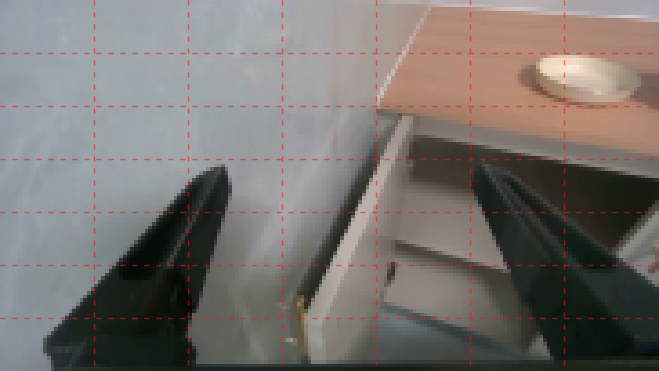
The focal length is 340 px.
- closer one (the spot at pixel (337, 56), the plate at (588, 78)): the spot at pixel (337, 56)
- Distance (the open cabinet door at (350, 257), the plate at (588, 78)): 565 millimetres
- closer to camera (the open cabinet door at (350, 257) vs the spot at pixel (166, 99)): the spot at pixel (166, 99)
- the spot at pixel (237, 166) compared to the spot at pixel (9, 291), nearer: the spot at pixel (9, 291)
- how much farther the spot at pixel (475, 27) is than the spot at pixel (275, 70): 584 millimetres
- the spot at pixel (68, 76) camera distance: 98 millimetres
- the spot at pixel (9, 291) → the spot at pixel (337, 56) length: 272 millimetres
